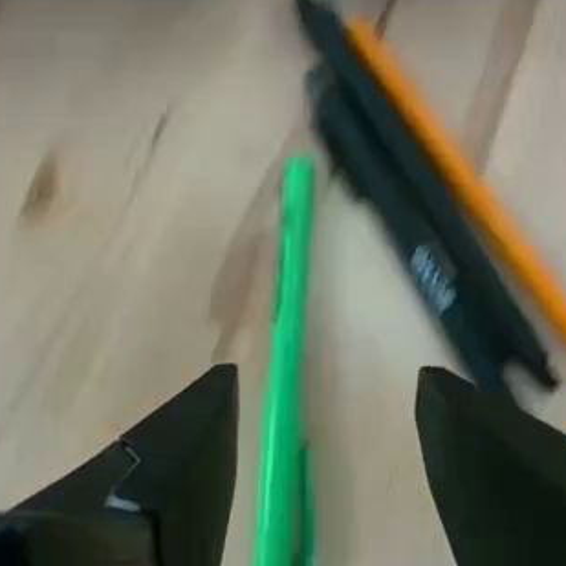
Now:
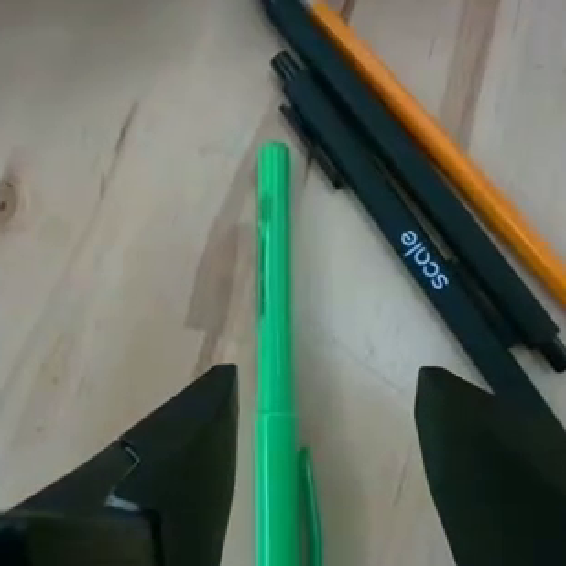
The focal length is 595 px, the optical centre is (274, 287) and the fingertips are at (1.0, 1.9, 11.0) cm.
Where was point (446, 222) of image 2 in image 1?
[454, 244]
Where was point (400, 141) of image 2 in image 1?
[419, 164]
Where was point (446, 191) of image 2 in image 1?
[457, 215]
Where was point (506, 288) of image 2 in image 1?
[504, 309]
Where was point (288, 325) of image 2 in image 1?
[299, 330]
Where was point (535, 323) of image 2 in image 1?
[528, 343]
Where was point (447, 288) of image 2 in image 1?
[451, 304]
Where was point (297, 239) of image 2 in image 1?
[315, 251]
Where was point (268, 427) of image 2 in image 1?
[274, 423]
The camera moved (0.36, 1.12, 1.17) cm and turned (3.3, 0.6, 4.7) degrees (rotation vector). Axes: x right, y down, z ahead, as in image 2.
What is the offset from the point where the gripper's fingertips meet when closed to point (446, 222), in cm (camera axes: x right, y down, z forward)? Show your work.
Same point in image 1: (454, 244)
Lens distortion: small
Corrected for the turn = (454, 244) rotated by (-3.3, -0.6, -4.7) degrees = (444, 264)
Disparity in y = 264 − 222 = 42 px
Pixels from centre = 264 − 287 = -23 px
Depth = (focal length × move down − pixels from centre × move ahead) / disparity = (595 × 1.12 − (-23) × 1.17) / 42 = (666.4 − (-26.91)) / 42 = 693.31 / 42 = 16.5 cm
Right of the camera = (x − centre x) × depth / focal length = (446 − 274) × 16.5 / 595 = 4.8 cm
Down from the camera = (y − centre y) × depth / focal length = (222 − 287) × 16.5 / 595 = -1.8 cm
From the fingertips = (right, down, depth) − fingertips = (4.8, -1.8, 16.5) − (1.0, 1.9, 11.0) = (3.8, -3.7, 5.5) cm
Between the fingers? no
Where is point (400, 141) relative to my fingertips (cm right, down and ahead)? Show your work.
Same point in image 1: (419, 164)
Lens distortion: small
Corrected for the turn = (419, 164) rotated by (-3.3, -0.6, -4.7) degrees = (402, 189)
Disparity in y = 189 − 141 = 48 px
Pixels from centre = 189 − 287 = -98 px
Depth = (focal length × move down − pixels from centre × move ahead) / disparity = (595 × 1.12 − (-98) × 1.17) / 48 = (666.4 − (-114.66)) / 48 = 781.06 / 48 = 16.3 cm
Right of the camera = (x − centre x) × depth / focal length = (400 − 274) × 16.3 / 595 = 3.5 cm
Down from the camera = (y − centre y) × depth / focal length = (141 − 287) × 16.3 / 595 = -4.0 cm
From the fingertips = (right, down, depth) − fingertips = (3.5, -4.0, 16.3) − (1.0, 1.9, 11.0) = (2.5, -5.9, 5.3) cm
Between the fingers? no
